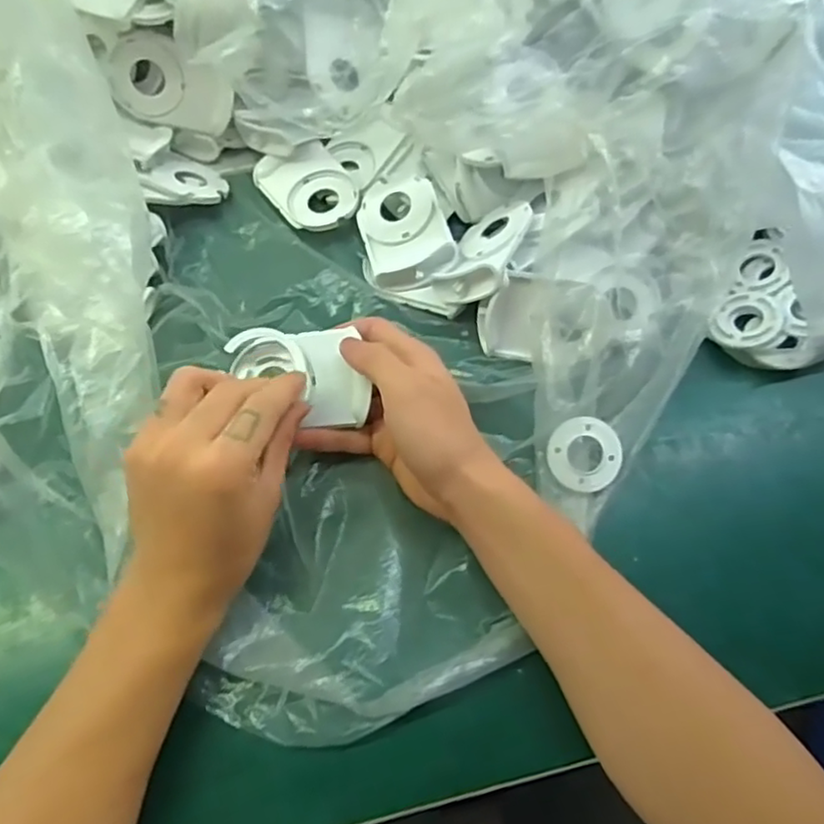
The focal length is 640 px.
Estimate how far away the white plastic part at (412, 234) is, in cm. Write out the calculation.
Opposite edges: (377, 182), (418, 282)
Real size ≈ 7.6 cm
Size in pixels = √((418 − 377)² + (282 − 182)²) = 108 px
Depth = focal length × real size ÷ size in pixels = 640 × 7.6 ÷ 108 = 45.0 cm
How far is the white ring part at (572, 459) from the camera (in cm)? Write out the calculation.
Opposite edges: (584, 416), (584, 493)
Real size ≈ 4.6 cm
Size in pixels = 493 − 416 = 77 px
Depth = focal length × real size ÷ size in pixels = 640 × 4.6 ÷ 77 = 38.2 cm
